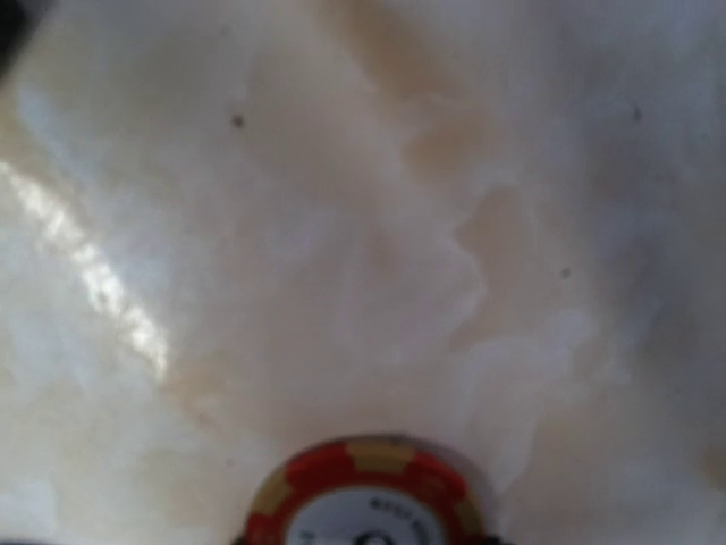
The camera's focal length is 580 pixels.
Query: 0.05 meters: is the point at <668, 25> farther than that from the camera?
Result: yes
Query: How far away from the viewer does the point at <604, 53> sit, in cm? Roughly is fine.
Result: The point at <604, 53> has a depth from the camera of 7 centimeters.
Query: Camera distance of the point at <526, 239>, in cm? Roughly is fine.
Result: The distance between the lens and the point at <526, 239> is 8 centimeters.
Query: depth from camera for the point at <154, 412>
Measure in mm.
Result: Along the camera's viewing axis, the point at <154, 412> is 85 millimeters out.
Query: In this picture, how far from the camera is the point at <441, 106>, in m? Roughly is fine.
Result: The point at <441, 106> appears at a camera distance of 0.07 meters.
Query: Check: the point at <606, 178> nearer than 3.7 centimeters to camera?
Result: no
